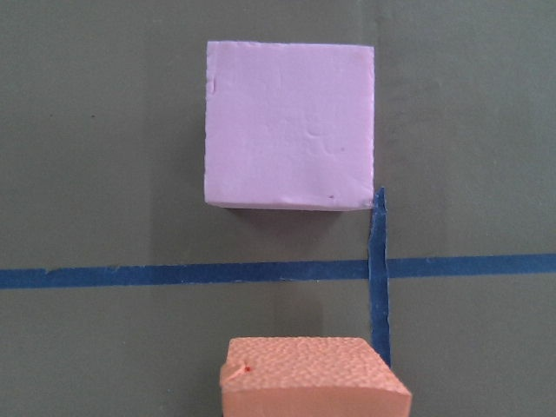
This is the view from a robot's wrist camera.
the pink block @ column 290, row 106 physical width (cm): 6.1
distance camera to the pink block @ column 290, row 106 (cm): 14.8
